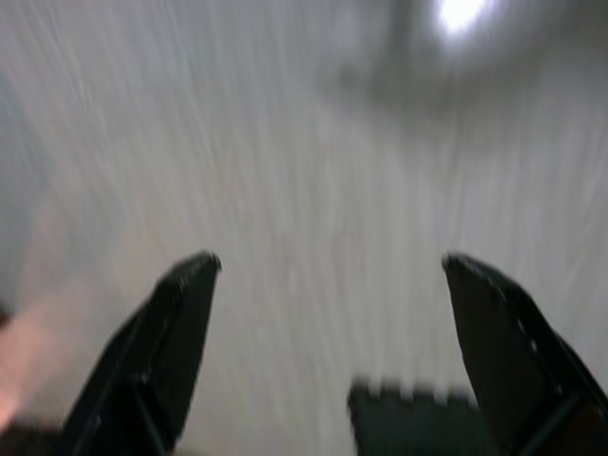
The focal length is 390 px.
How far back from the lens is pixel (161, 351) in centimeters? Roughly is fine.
approx. 7 centimeters
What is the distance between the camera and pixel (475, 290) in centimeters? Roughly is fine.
approx. 9 centimeters
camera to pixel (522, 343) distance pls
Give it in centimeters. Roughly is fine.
approx. 7 centimeters
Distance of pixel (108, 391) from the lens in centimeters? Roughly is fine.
approx. 6 centimeters
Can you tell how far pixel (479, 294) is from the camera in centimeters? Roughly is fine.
approx. 9 centimeters
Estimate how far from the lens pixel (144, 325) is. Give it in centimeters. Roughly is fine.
approx. 7 centimeters
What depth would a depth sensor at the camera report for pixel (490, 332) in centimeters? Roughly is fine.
approx. 8 centimeters
